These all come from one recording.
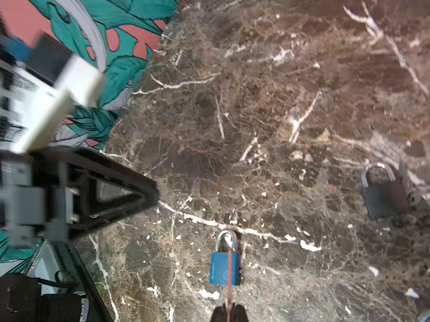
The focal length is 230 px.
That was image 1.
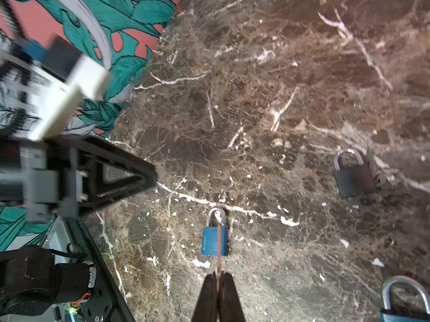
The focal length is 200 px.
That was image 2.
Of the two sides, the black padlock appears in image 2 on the right.
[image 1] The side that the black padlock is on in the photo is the right.
